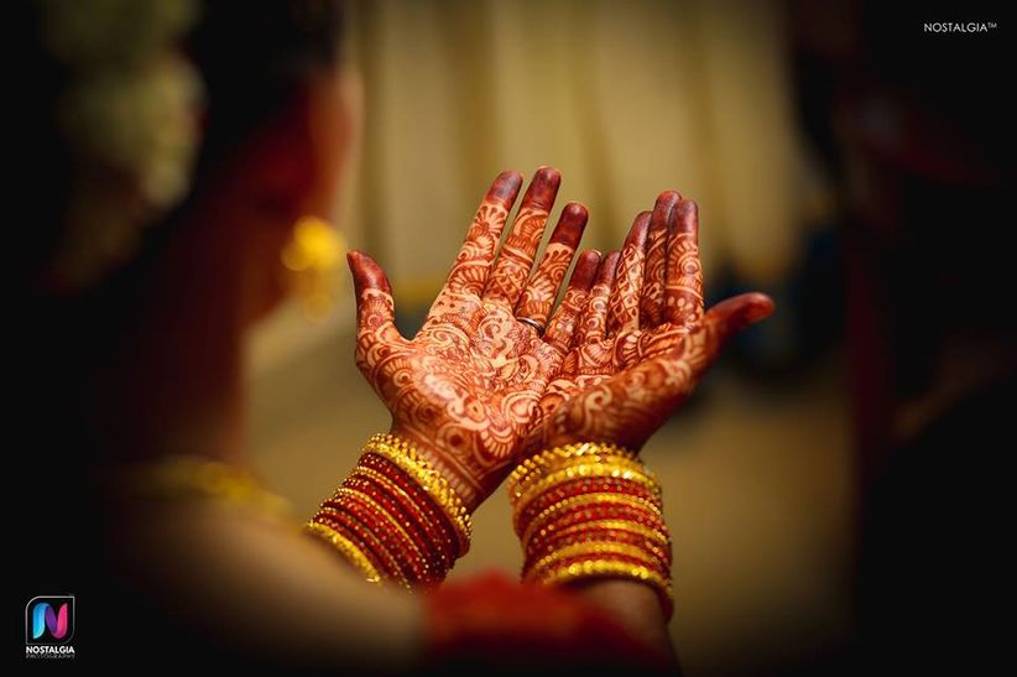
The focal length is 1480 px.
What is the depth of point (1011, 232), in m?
0.843
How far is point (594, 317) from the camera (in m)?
0.788
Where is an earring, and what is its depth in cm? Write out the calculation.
Position in the image: (314, 265)
Endpoints: (312, 217), (317, 321)
Apparent span = √((317 − 312)² + (321 − 217)²) = 104 px
Real span ≈ 4.0 cm
Depth = focal length × real span ÷ apparent span = 1480 × 4.0 ÷ 104 = 56.9 cm
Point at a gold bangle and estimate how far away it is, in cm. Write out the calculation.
Position in the image: (575, 474)
Endpoints: (510, 496), (653, 478)
Apparent span = √((653 − 510)² + (496 − 478)²) = 144 px
Real span ≈ 6.8 cm
Depth = focal length × real span ÷ apparent span = 1480 × 6.8 ÷ 144 = 69.9 cm
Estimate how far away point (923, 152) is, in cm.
83.1
